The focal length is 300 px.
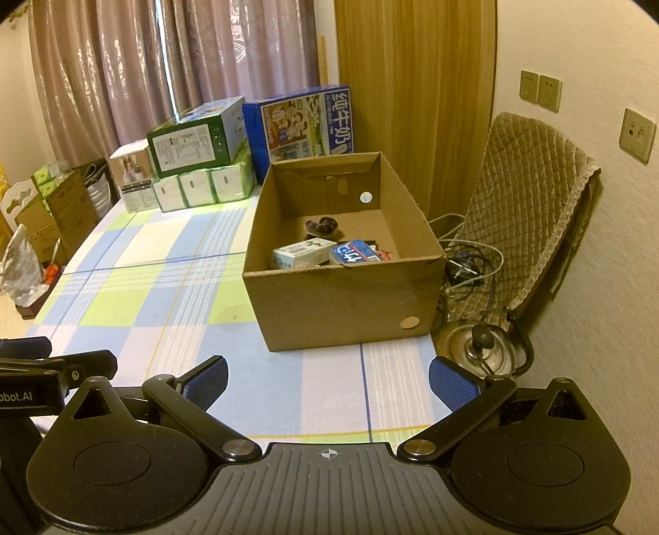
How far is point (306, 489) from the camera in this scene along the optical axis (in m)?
0.05

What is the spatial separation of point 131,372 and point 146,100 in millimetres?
1642

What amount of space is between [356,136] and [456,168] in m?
0.37

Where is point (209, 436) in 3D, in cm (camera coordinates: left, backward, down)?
(2.7, -6.1, 3.4)

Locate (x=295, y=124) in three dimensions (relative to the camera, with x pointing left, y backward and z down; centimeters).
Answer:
(7.9, -66.7, -38.3)

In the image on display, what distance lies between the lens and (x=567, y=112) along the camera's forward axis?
0.48m

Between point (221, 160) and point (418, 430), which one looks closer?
point (418, 430)

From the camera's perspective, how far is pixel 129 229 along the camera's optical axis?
2.234 ft

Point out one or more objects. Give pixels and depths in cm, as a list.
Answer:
- blue milk carton [299,126]: 67.4 cm
- green box [194,136]: 59.9 cm
- blue-and-white packet [356,252]: 42.5 cm
- checked tablecloth [173,288]: 50.2 cm
- open cardboard box [342,301]: 33.2 cm
- quilted chair [531,214]: 63.4 cm

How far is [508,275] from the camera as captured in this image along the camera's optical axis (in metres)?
0.75

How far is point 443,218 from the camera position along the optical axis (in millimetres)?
1053

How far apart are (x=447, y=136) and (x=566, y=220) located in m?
0.50

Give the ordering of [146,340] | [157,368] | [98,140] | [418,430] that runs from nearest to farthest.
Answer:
1. [418,430]
2. [157,368]
3. [146,340]
4. [98,140]

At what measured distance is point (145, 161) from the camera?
0.65m

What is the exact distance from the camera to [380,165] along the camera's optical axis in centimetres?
55.4

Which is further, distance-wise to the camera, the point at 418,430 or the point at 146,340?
the point at 146,340

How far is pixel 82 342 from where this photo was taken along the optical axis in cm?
41.2

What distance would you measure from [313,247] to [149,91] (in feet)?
5.23
